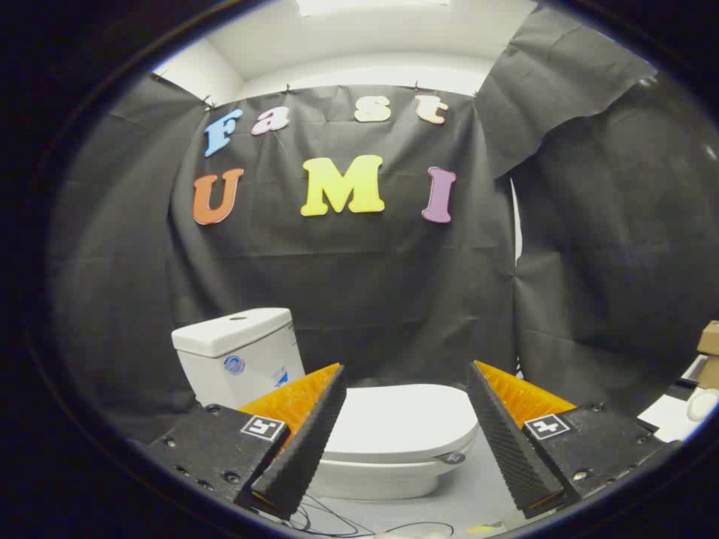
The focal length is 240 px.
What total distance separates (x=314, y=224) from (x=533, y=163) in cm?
103.6

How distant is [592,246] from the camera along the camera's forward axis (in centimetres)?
48.2

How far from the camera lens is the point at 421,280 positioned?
3.792ft

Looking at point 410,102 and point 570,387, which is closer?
point 570,387

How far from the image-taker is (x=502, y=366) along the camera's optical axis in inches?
39.28

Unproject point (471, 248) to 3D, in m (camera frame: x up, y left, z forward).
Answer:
(0.123, -0.543, 1.089)

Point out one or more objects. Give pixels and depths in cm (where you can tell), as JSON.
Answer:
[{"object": "lid", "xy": [403, 420]}, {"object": "floor", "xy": [474, 498]}, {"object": "bowl", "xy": [380, 476]}, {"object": "black cloth wall", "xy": [374, 299], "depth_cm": 116.7}]

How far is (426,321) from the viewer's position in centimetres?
117.6

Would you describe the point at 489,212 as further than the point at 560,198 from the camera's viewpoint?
Yes

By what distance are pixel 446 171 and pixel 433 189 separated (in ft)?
0.445

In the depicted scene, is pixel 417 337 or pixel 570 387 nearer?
pixel 570 387

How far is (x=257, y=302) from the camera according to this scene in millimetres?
1160

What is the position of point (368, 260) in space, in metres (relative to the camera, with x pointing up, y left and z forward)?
(0.047, -0.040, 1.148)

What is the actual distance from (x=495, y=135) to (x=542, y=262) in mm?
763

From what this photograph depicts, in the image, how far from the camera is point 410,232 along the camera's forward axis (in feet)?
3.700

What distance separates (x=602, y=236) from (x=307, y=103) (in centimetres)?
158.1

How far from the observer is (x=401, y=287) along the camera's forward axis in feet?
3.810

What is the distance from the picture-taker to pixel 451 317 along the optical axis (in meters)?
1.155
